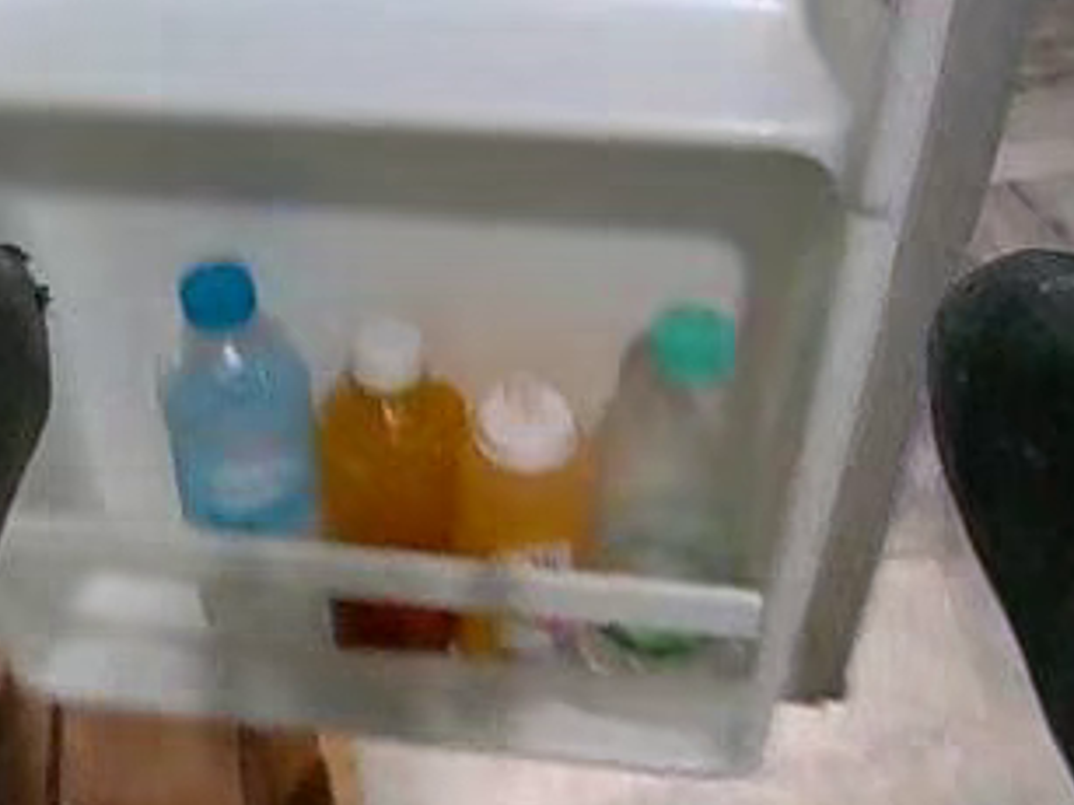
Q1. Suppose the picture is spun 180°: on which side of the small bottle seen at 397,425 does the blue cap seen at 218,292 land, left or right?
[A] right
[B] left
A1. A

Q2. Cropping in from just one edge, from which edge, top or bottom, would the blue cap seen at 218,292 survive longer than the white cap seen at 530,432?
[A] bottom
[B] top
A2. A

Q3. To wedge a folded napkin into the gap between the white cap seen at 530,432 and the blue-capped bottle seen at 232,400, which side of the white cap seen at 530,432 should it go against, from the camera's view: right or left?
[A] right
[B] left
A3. B

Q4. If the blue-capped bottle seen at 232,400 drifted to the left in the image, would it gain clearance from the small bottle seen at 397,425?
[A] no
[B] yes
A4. B

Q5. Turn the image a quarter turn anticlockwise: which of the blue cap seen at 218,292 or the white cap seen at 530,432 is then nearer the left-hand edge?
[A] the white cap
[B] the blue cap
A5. B

